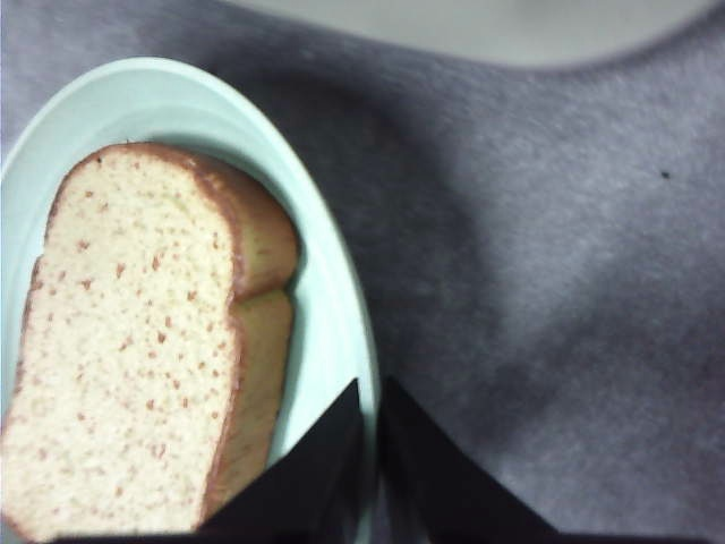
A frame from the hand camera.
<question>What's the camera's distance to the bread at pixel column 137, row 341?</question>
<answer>0.159 m</answer>
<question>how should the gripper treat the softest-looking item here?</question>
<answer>Grip it lightly by the crust sides so it doesn't get squashed, in case it's real bread.</answer>
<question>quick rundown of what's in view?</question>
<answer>A slice of bread in a pale green dish, dark gripper fingers, a grey surface, and part of a pale object at the top edge.</answer>
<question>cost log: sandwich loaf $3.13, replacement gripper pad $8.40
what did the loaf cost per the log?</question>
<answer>$3.13</answer>
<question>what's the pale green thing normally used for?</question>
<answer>holding or serving food</answer>
